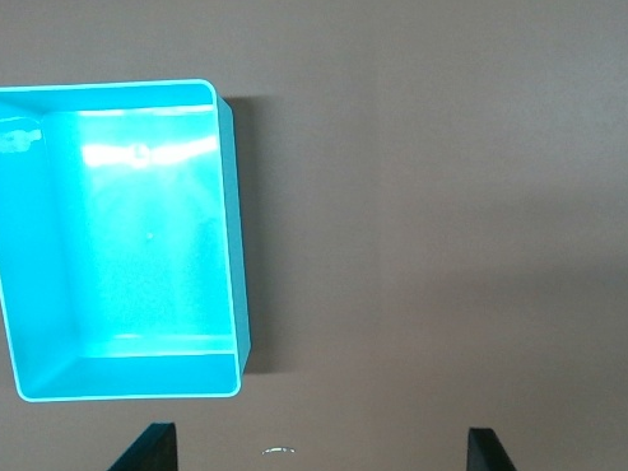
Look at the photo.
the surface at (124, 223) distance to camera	0.609 meters
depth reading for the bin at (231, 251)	0.527 meters
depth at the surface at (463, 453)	0.610 meters
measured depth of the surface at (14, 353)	0.536 meters
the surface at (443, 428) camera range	0.608 meters
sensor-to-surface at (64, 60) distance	0.593 meters
